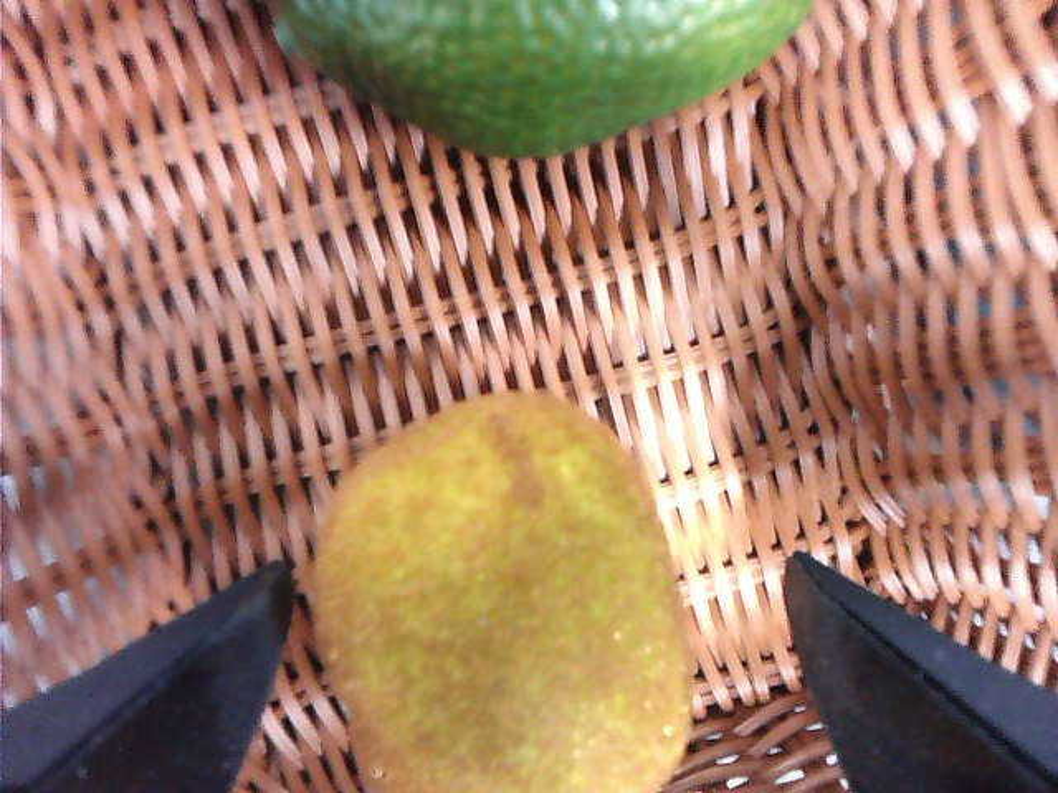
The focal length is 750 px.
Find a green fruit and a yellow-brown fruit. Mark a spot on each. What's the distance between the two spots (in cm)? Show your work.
Green fruit: at (538, 56), depth ≈ 10.3 cm
Yellow-brown fruit: at (505, 597), depth ≈ 9.9 cm
Difference across the image ≈ 7.3 cm
Depth difference = 10.3 − 9.9 = 0.4 cm
Distance = √(difference across the image² + depth difference²) = √(7.3² + 0.4²) = 7.3 cm
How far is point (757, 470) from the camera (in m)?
0.152
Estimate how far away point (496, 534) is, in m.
0.098
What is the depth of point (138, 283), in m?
0.144
